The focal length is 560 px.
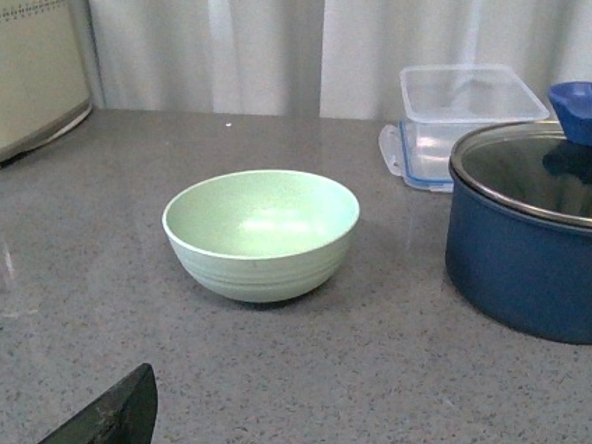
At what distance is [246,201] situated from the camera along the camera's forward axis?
441 mm

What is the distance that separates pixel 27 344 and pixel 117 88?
51.0 centimetres

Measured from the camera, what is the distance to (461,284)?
376mm

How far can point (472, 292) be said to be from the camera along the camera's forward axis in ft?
1.196

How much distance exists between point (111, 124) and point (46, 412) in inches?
20.17

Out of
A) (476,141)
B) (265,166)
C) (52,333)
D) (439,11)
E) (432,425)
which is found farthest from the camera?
(439,11)

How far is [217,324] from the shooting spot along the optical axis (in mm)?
361

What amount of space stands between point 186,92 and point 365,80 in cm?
25.0

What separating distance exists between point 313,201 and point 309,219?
1.5cm

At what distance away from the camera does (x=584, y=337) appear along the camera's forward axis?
1.071 feet

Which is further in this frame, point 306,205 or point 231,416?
point 306,205

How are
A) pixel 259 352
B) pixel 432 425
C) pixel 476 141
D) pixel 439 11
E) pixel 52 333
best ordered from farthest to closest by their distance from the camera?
pixel 439 11, pixel 476 141, pixel 52 333, pixel 259 352, pixel 432 425

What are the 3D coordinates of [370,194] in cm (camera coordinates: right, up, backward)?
(7.2, 2.6, -53.3)

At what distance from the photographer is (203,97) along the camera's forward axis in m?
0.788

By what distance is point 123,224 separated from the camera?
1.619 ft

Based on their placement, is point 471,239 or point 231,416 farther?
point 471,239

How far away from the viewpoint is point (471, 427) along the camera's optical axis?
0.909ft

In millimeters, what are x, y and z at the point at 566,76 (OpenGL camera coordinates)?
(335, 181, -679)

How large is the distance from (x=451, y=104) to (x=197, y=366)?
0.517m

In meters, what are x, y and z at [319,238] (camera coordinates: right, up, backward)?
(0.018, -0.013, -0.426)

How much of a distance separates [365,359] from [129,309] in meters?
0.165

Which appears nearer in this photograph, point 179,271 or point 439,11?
point 179,271

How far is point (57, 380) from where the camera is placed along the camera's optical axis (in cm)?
32.1
